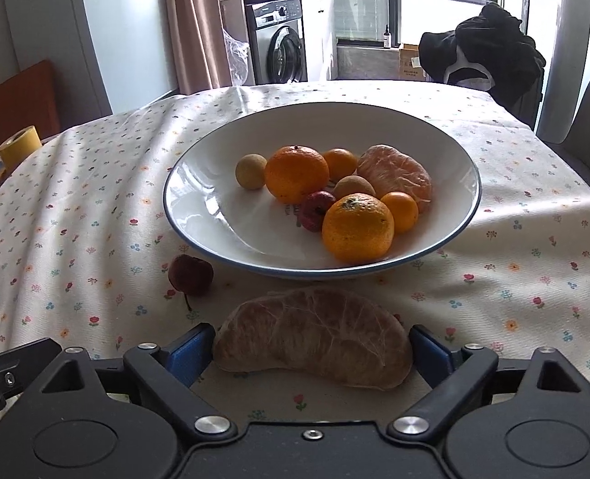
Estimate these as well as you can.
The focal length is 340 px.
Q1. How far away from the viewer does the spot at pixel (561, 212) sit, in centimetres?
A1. 19.2 centimetres

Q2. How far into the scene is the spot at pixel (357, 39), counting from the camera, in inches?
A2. 97.9 inches

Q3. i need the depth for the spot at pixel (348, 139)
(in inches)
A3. 10.9 inches

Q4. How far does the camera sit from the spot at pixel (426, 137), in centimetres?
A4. 24.1 centimetres

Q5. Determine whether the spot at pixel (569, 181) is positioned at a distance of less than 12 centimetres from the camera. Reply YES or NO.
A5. NO

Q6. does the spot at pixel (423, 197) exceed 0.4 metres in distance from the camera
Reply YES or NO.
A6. NO

